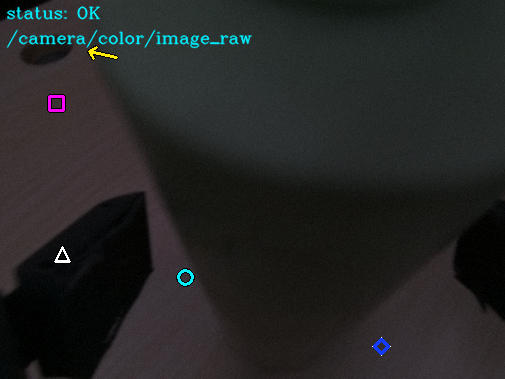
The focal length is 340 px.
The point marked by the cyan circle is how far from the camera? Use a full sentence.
From the lens, the point marked by the cyan circle is about 21.9 centimetres away.
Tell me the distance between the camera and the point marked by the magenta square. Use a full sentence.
The point marked by the magenta square is at a depth of 31.3 centimetres.
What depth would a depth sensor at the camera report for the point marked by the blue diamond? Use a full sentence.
The scene depth at the point marked by the blue diamond is 19.0 centimetres.
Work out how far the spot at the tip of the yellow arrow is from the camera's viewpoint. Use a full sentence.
The distance between the camera and the spot at the tip of the yellow arrow comes out to 35.6 centimetres.
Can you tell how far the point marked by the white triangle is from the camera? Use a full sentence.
The depth of the point marked by the white triangle is 6.6 centimetres.
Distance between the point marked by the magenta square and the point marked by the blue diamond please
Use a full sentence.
Taking depth into account, the point marked by the magenta square and the point marked by the blue diamond are 32.2 centimetres apart.
